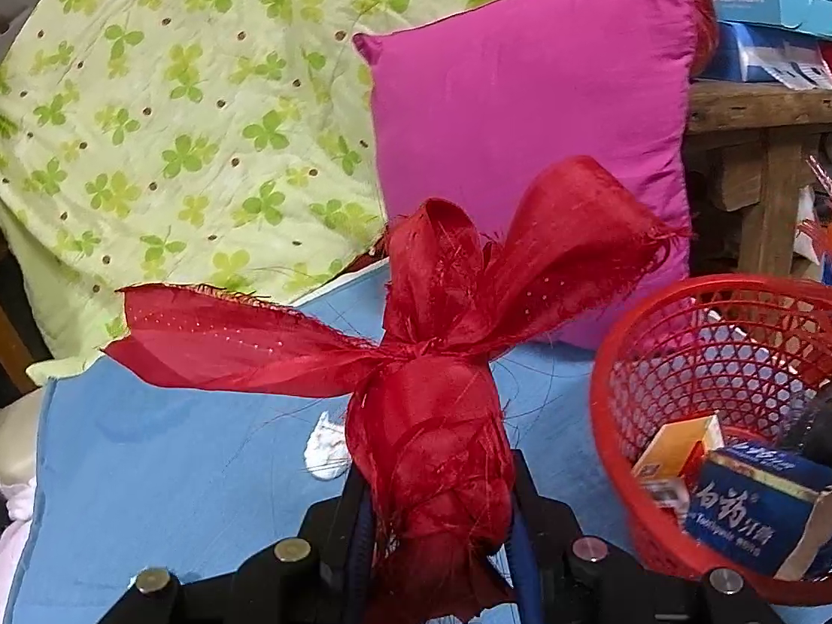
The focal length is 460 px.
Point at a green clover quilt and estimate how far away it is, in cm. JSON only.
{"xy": [207, 55], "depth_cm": 78.5}
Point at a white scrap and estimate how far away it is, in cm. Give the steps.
Position in the image: (327, 450)
Edges: (319, 415), (330, 479)
Size in pixels = √((330 − 319)² + (479 − 415)²) = 65 px
True size ≈ 6.4 cm
Depth = focal length × true size / size in pixels = 460 × 6.4 / 65 = 45.3 cm
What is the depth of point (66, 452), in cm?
57.0
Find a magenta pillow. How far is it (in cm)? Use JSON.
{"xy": [530, 130], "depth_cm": 34.9}
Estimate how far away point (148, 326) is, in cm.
14.7
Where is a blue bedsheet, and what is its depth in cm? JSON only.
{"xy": [169, 469], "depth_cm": 51.0}
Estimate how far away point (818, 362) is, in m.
0.261
